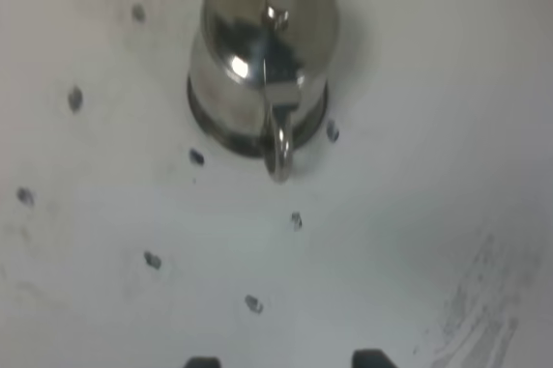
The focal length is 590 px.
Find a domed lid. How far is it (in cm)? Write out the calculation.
Pixel: (252, 36)
Endpoints: (207, 42), (335, 42)
Size in the image = 335 - 207 = 128 px
Real size ~ 6.6 cm
Depth = focal length * real size / size in the image = 590 * 6.6 / 128 = 30.4 cm
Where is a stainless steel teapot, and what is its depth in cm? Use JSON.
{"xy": [261, 53], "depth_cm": 29.8}
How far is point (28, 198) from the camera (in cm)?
37.2
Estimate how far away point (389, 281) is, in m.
0.387
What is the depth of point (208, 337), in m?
0.368
